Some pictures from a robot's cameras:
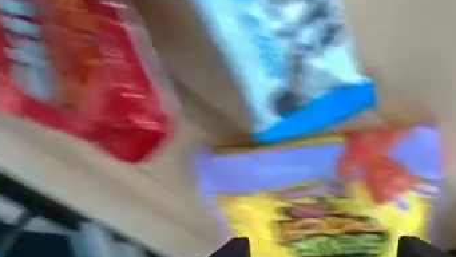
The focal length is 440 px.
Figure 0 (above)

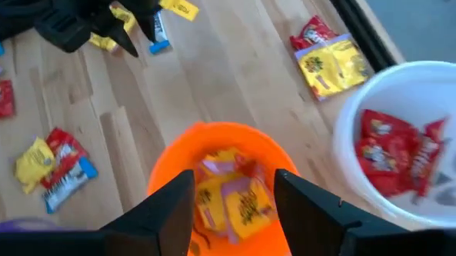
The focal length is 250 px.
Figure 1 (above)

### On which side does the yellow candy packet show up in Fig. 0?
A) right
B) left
A)

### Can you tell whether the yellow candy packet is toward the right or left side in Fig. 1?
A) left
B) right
A)

